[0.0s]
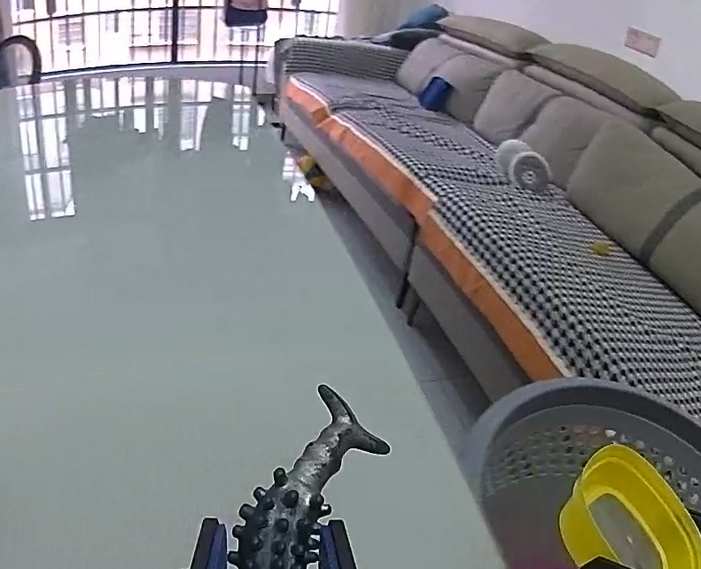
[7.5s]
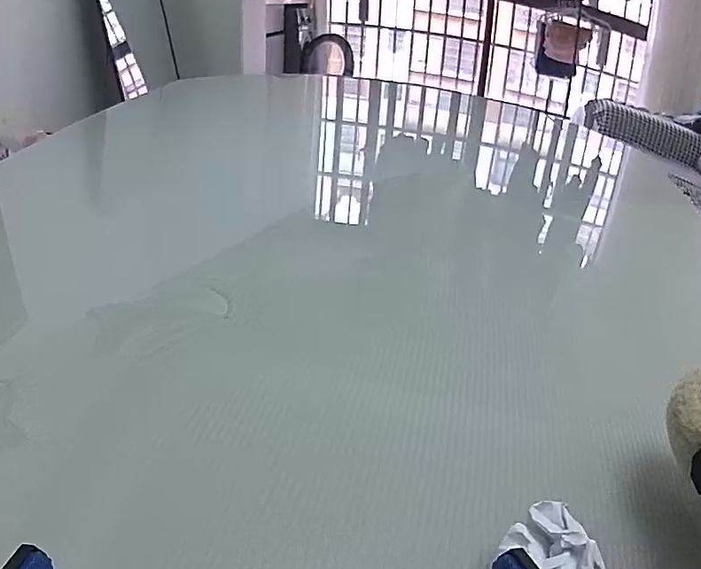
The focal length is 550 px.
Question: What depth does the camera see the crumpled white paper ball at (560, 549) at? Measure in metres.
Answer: 0.15

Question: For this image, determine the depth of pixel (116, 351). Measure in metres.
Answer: 0.25

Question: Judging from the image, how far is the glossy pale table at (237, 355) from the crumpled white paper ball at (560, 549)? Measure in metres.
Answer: 0.17

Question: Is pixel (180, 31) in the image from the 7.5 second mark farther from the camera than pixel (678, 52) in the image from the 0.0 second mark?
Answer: yes

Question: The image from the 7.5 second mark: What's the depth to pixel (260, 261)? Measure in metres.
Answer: 0.33

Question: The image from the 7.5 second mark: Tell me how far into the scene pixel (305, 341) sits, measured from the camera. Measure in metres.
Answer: 0.27

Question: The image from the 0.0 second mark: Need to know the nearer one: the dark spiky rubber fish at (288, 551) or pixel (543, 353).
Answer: dark spiky rubber fish at (288, 551)

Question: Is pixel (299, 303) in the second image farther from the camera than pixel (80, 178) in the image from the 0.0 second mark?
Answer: no

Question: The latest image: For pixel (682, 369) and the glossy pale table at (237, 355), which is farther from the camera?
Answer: pixel (682, 369)

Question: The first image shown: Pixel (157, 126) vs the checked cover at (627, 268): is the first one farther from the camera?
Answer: no

